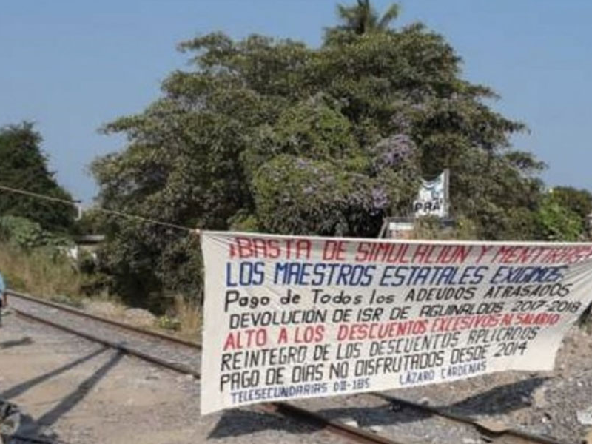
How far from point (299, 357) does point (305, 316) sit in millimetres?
429

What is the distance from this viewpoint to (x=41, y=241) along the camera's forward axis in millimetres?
50304

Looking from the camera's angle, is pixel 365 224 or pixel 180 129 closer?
pixel 365 224

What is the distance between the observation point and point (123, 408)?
39.2 feet

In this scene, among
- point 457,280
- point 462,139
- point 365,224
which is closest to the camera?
point 457,280

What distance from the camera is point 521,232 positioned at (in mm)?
26278

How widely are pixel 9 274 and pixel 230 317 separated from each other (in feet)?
107

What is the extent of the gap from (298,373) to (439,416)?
218 cm

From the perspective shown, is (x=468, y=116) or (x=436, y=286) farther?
(x=468, y=116)

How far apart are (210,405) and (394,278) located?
2.27 meters

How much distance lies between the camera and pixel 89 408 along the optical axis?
11990mm

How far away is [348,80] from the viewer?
90.8 ft

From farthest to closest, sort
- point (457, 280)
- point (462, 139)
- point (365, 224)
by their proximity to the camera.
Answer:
point (462, 139), point (365, 224), point (457, 280)

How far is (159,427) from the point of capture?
34.8 ft

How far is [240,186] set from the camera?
27.7 metres

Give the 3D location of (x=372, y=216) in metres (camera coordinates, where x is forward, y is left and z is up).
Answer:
(21.90, -1.70, 0.12)

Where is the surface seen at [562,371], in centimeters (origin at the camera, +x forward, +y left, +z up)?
(1284, -348, -195)

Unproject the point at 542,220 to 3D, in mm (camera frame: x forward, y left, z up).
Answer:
(19571, -4884, 37)

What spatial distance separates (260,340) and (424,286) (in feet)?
6.28

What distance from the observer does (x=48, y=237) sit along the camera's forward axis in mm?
51586

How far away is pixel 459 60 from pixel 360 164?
8989mm

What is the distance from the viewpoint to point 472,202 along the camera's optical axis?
26.6 meters

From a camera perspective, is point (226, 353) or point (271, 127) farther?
point (271, 127)
